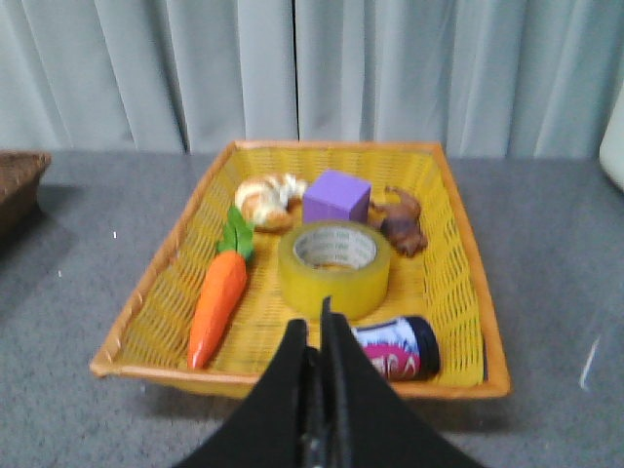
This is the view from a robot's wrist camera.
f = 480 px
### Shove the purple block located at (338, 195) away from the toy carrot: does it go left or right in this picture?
right

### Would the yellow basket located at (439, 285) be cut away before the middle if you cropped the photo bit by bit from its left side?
no

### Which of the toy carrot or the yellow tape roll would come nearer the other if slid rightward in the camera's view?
the toy carrot

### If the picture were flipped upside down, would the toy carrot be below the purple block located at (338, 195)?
no

